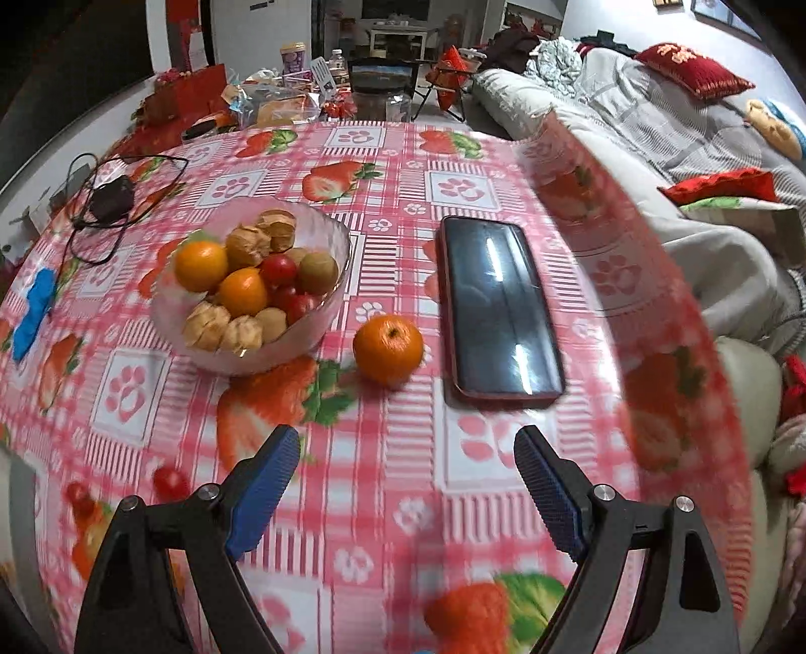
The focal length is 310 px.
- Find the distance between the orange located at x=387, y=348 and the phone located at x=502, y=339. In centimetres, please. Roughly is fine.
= 7
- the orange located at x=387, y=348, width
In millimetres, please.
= 35
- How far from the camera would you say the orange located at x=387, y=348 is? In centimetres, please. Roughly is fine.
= 15
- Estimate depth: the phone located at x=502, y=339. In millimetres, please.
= 183
